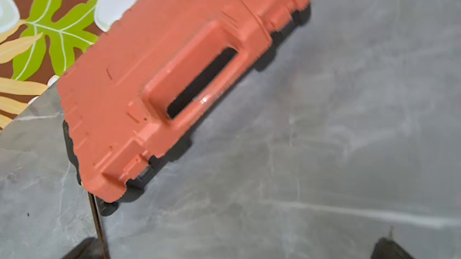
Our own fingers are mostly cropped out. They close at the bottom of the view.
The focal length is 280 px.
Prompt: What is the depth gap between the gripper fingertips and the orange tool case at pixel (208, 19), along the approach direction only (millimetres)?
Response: The orange tool case at pixel (208, 19): 212 millimetres.

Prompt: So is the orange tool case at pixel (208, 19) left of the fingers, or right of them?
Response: From what I can see, left.

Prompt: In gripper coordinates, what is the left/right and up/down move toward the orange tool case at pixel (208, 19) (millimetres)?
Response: It's 29 millimetres left and 30 millimetres up.

